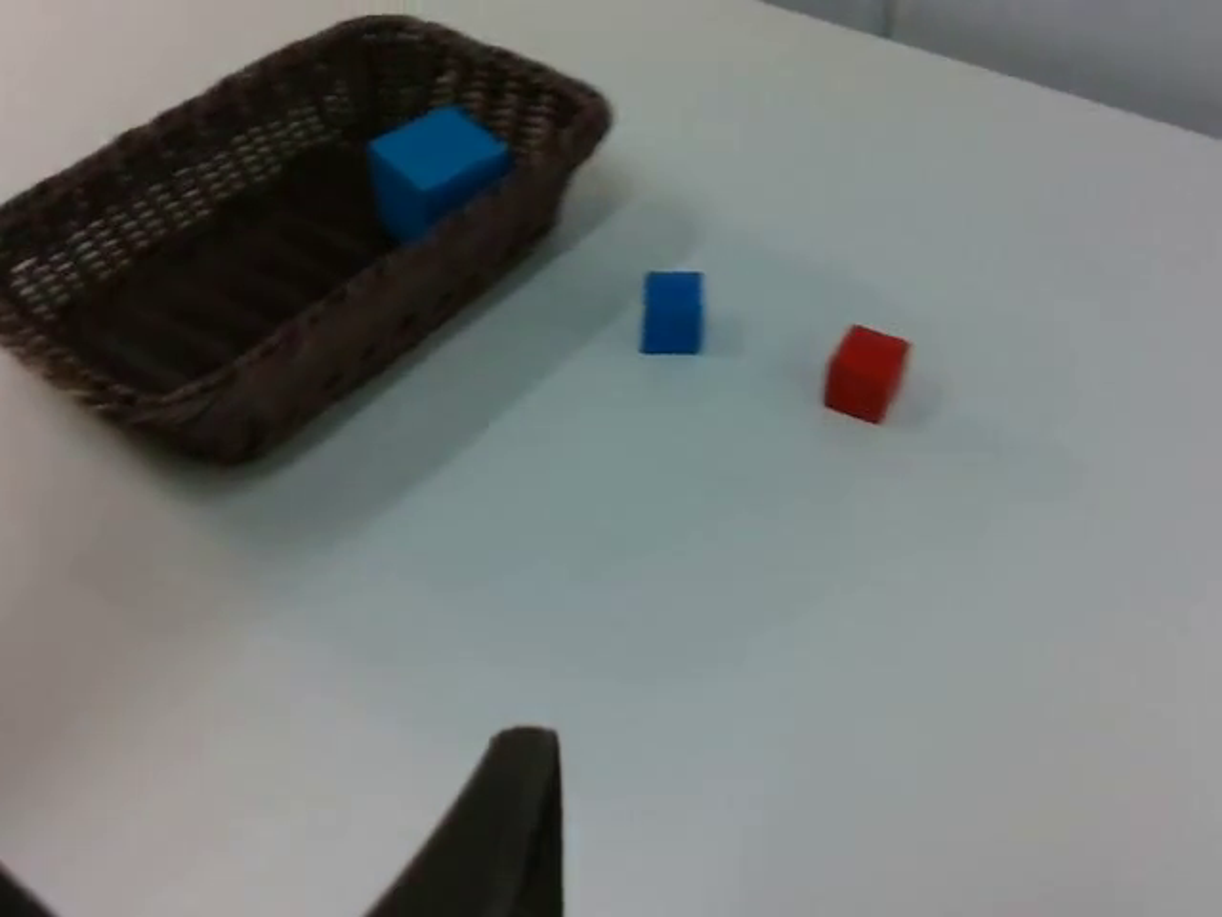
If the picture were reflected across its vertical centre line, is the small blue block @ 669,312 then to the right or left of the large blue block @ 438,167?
left
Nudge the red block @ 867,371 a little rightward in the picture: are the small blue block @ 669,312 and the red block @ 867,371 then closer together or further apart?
further apart
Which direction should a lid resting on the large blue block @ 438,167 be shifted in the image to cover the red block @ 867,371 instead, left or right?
right
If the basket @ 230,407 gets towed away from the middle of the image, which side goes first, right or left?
left
